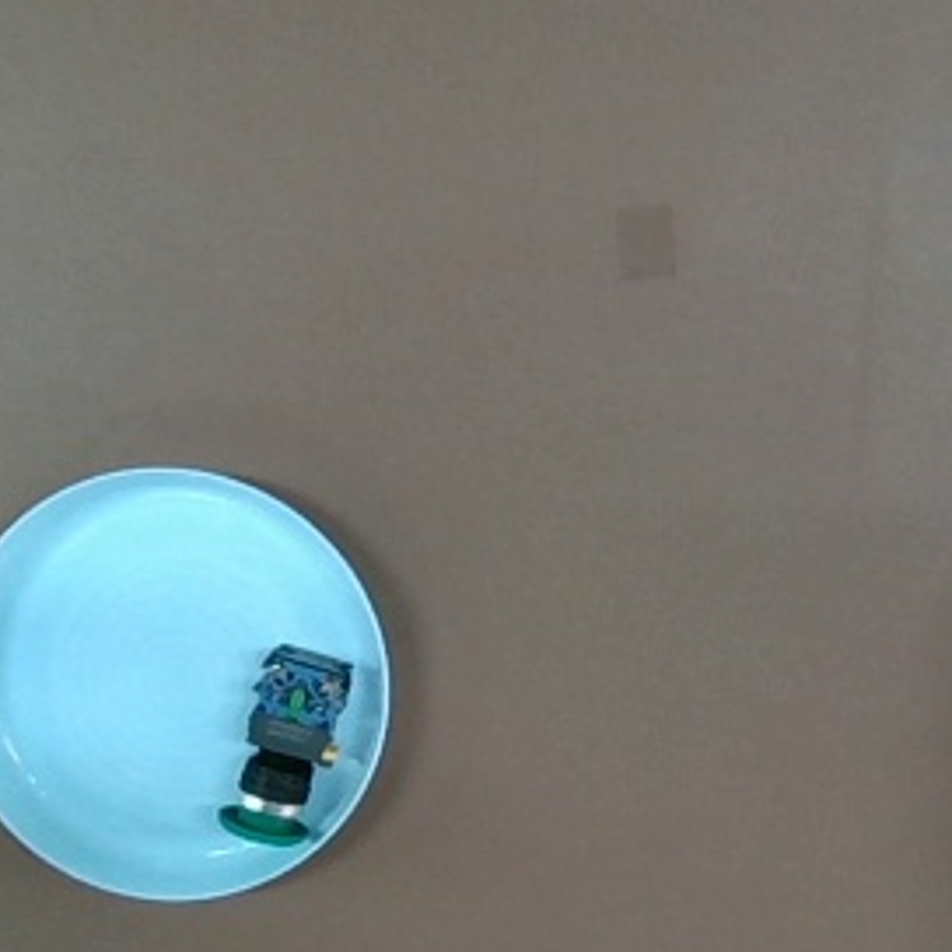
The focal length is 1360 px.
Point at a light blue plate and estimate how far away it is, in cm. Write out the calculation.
Pixel: (120, 621)
Opposite edges: (168, 470), (168, 897)
Size in the image = 897 - 470 = 427 px
Real size ~ 18.1 cm
Distance = focal length * real size / size in the image = 1360 * 18.1 / 427 = 57.6 cm
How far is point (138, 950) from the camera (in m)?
0.593
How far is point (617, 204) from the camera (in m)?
0.561
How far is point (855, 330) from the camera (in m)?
0.568
